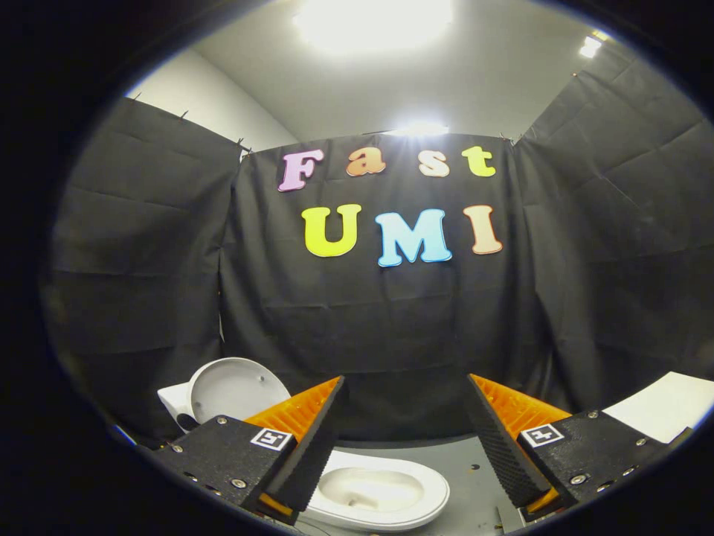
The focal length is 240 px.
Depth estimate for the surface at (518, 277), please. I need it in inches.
Depth: 41.7 in.

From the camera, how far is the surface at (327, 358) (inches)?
That's 44.2 in.

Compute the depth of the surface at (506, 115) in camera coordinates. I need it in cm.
Approximately 228.4 cm.

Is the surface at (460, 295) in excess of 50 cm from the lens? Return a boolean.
True

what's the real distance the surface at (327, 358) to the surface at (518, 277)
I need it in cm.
Looks like 108.3 cm.

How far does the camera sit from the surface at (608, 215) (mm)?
I'd estimate 529 mm.

